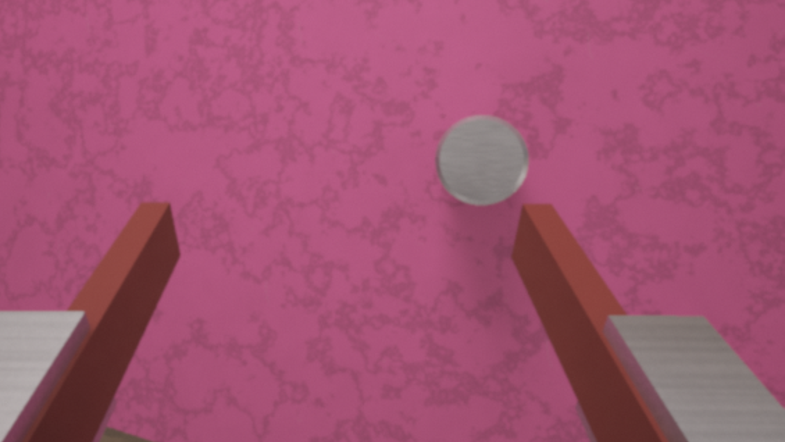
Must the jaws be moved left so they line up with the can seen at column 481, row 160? Nope.
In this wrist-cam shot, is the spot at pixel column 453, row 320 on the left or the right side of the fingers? right
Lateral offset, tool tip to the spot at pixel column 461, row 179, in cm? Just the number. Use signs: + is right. 9.6
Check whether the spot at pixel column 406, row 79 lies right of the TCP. Yep.
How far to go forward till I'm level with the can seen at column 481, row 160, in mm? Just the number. 237
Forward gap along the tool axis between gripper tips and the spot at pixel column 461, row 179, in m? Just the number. 0.233
